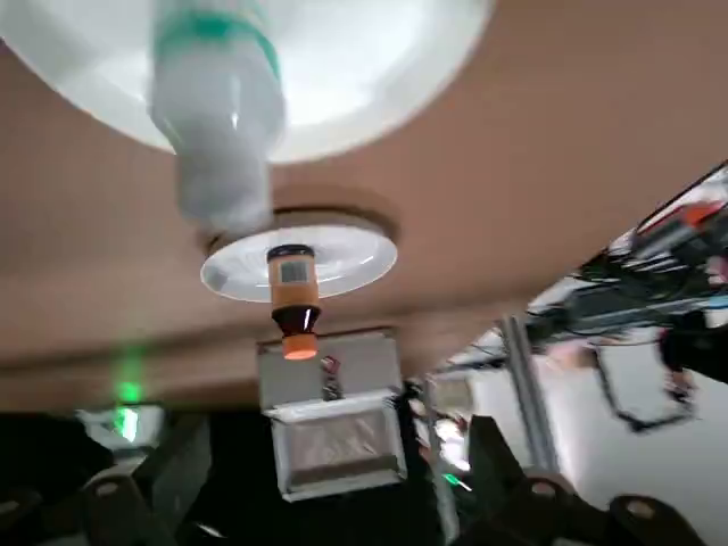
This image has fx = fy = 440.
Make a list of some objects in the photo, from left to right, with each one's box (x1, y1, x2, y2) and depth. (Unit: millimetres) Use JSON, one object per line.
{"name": "white plate", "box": [0, 0, 495, 163], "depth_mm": 216}
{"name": "clear plastic bottle", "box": [150, 0, 286, 233], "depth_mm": 164}
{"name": "white plate", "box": [200, 218, 397, 303], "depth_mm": 448}
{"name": "orange bottle", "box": [267, 245, 321, 359], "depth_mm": 390}

